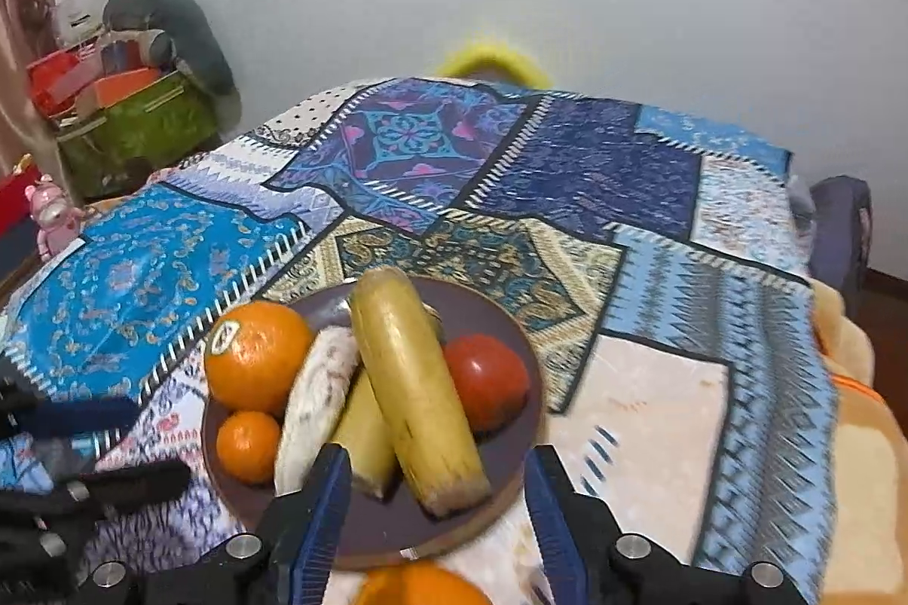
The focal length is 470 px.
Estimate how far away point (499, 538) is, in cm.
20.7
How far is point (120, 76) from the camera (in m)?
1.030
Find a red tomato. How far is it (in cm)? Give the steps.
Position in the image: (491, 378)
Opposite edges: (474, 333), (507, 422)
Size in pixels = sqrt((507 - 474)^2 + (422 - 333)^2) = 95 px
True size ≈ 4.8 cm
Depth = focal length * true size / size in pixels = 470 * 4.8 / 95 = 23.7 cm
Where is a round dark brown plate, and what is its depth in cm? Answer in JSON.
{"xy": [391, 531], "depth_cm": 20.4}
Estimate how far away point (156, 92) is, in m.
1.155
